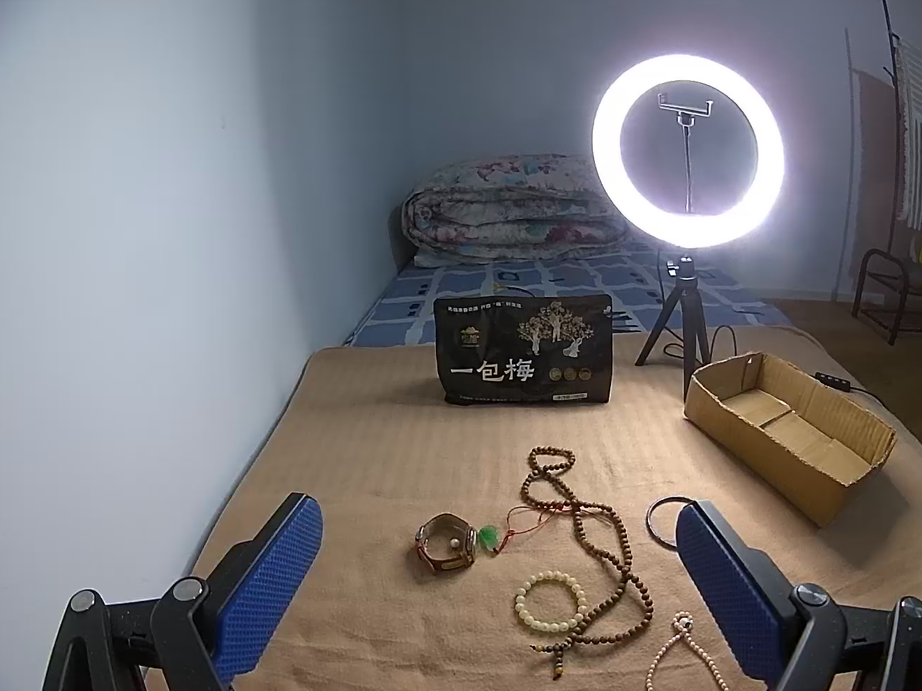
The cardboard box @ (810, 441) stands 6.8 cm high.
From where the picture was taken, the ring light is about 50.5 cm away.
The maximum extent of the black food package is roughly 23.2 cm.
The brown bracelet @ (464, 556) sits 35.7 cm from the camera.
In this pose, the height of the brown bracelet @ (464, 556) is 1.6 cm.
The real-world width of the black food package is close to 14.3 cm.
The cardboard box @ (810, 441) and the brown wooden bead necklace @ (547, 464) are 35.4 cm apart.
